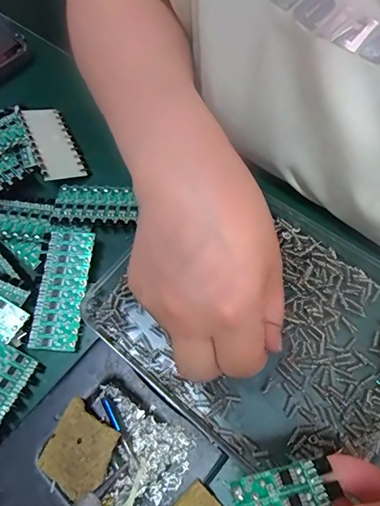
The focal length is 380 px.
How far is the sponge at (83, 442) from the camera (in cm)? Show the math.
Edges: (106, 423), (65, 495)
Actual span ≈ 4.4 cm
Apparent span = sqrt((106 - 65)^2 + (495 - 423)^2) = 83 px
Distance from the camera = focal length * actual span / apparent span = 380 * 4.4 / 83 = 20.1 cm
